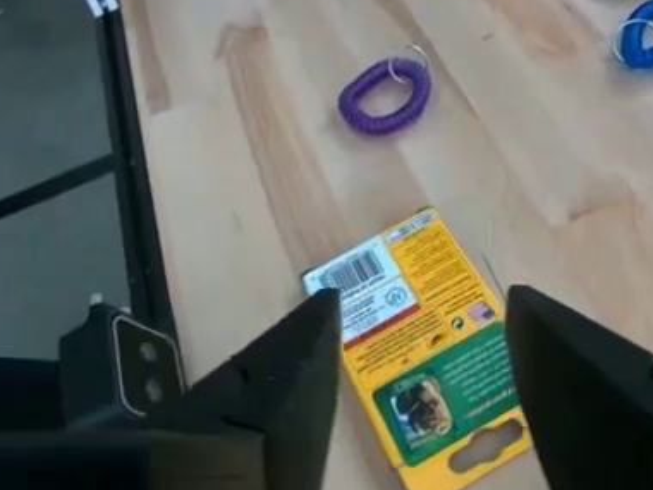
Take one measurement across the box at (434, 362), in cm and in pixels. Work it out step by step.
Real size ≈ 11.2 cm
Opposite edges: (373, 239), (489, 471)
Apparent size = √((489 − 373)² + (471 − 239)²) = 259 px
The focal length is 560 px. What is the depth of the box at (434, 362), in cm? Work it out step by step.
Distance from the camera = focal length × real size ÷ apparent size = 560 × 11.2 ÷ 259 = 24.2 cm
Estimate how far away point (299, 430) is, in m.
0.07
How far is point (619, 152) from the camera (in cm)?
27.8
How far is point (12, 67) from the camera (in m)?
1.73
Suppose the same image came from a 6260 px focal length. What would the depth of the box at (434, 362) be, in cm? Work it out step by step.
Distance from the camera = focal length × real size ÷ apparent size = 6260 × 11.2 ÷ 259 = 270.7 cm
